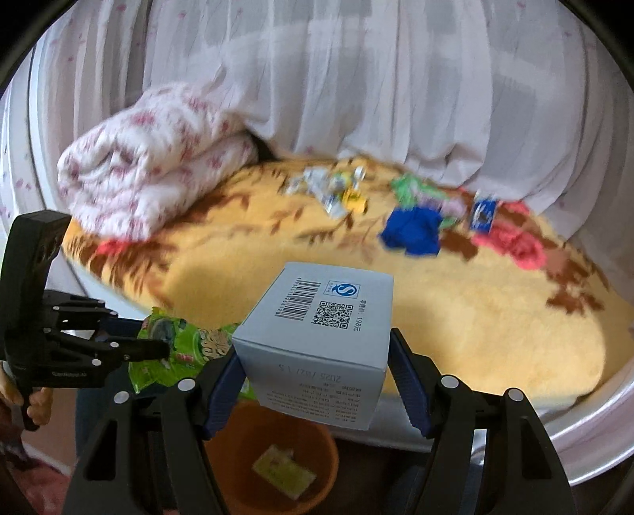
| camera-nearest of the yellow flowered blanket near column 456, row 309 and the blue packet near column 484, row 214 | The yellow flowered blanket. |
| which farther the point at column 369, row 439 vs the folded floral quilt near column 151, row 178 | The point at column 369, row 439. |
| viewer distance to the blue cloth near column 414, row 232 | 0.35 m. |
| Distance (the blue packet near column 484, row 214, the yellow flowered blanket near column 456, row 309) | 0.28 m. |
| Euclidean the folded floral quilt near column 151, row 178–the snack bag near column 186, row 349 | 0.43 m. |
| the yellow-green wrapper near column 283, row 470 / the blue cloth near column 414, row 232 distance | 0.59 m. |
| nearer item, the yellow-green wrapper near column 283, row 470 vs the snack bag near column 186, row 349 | The snack bag. |
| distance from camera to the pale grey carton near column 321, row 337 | 0.09 m. |
